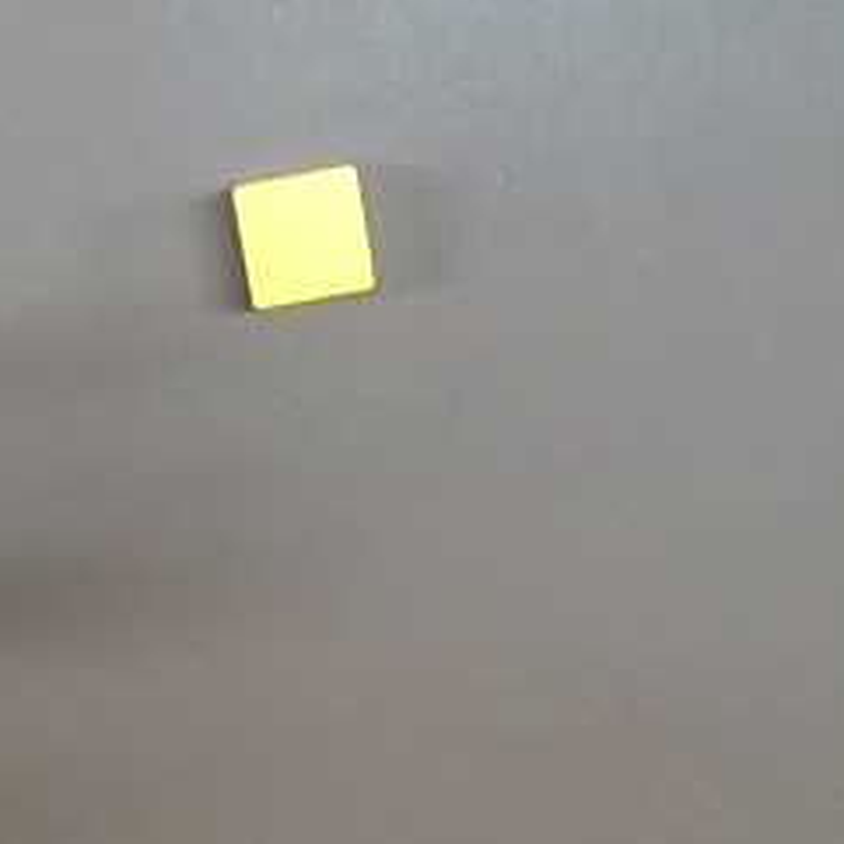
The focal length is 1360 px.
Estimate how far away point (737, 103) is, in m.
0.565
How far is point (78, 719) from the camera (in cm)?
64.0
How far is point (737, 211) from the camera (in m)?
0.576
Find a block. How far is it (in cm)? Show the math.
Location: (306, 246)
Endpoints: (244, 248), (365, 226)
Apparent size = sqrt((365 - 244)^2 + (248 - 226)^2) = 123 px
Actual size ≈ 5.0 cm
Depth = focal length * actual size / apparent size = 1360 * 5.0 / 123 = 55.3 cm
